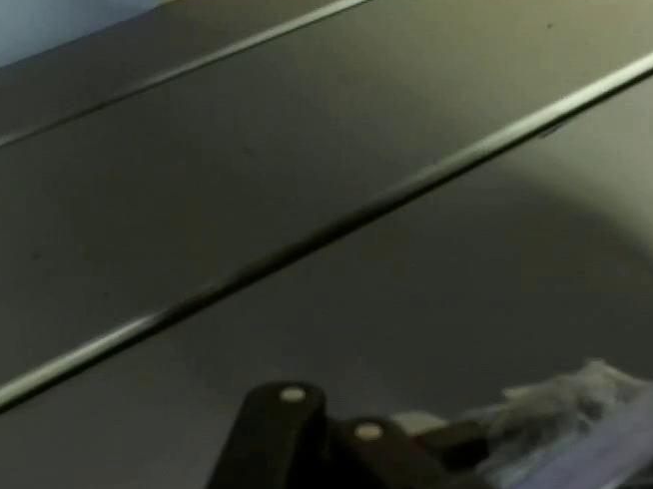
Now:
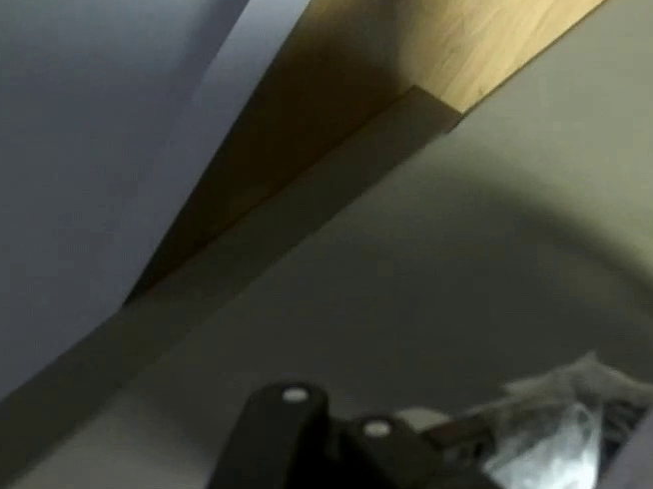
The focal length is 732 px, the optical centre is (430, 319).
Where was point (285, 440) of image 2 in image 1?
on the gripper
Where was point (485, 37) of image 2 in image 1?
out of view
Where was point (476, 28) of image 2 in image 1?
out of view
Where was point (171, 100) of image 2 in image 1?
out of view
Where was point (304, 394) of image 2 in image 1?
on the gripper
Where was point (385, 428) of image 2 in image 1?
on the gripper
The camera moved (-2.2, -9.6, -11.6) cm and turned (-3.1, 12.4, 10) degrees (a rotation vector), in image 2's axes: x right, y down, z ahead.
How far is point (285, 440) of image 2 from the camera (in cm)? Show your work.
In image 1: it moves with the camera, so can't triangulate
Depth ≈ 11.3 cm
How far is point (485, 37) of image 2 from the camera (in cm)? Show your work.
In image 1: out of view, so can't triangulate
Depth ≈ 43.0 cm
